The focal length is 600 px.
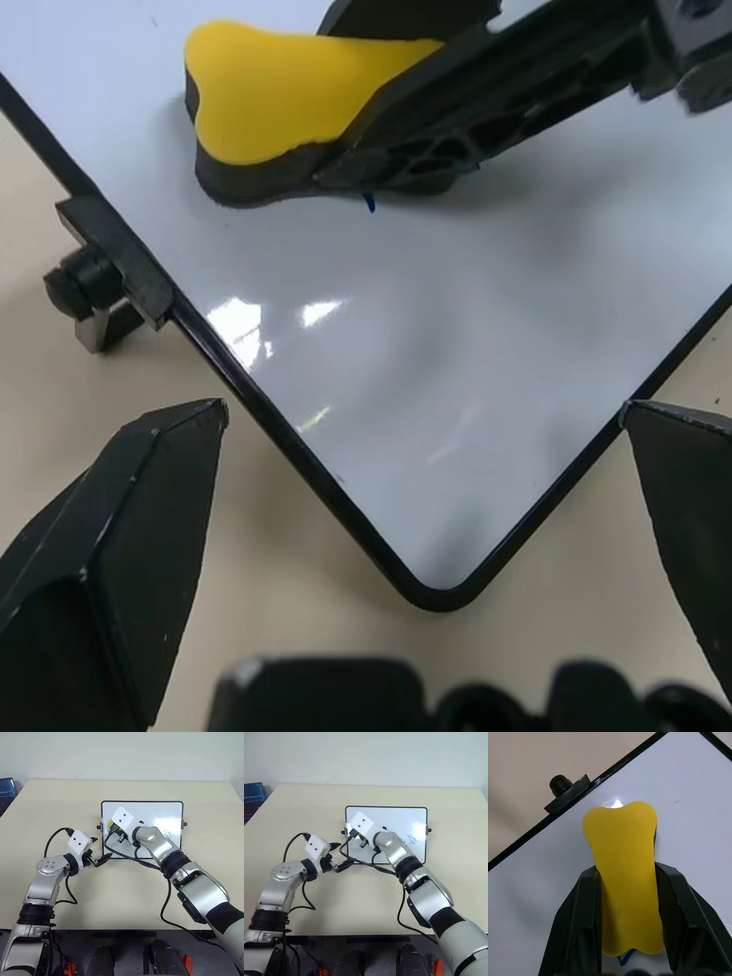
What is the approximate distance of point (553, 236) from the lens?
0.173 metres

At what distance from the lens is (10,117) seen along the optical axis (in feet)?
0.442

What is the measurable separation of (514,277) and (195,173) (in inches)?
3.44

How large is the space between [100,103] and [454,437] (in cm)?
11.7

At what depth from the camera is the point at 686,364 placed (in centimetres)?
18.0

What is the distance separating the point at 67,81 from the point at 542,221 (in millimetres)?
127

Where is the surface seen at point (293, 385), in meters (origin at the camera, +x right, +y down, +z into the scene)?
(-0.017, 0.005, 0.141)

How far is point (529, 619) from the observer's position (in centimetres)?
14.4

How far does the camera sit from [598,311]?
0.173 metres

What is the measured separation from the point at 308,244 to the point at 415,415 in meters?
0.050

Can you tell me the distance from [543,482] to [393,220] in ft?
0.259

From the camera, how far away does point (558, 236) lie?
0.174 m

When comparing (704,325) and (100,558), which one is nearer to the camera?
(100,558)

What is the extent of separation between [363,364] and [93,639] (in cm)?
9.5

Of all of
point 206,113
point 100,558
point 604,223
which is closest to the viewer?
point 100,558

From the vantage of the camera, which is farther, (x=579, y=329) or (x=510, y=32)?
(x=579, y=329)

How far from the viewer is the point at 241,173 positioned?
0.139 metres

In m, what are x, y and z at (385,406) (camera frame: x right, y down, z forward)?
(0.005, 0.010, 0.147)

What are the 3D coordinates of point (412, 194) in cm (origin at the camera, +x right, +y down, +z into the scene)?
(1.2, -4.6, 16.0)

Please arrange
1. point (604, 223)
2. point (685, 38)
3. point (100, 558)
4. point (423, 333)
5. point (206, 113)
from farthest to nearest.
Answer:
point (604, 223), point (423, 333), point (206, 113), point (685, 38), point (100, 558)

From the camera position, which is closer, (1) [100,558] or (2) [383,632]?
(1) [100,558]

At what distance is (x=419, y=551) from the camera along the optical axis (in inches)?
5.55

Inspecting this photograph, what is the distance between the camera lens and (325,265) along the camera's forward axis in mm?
150
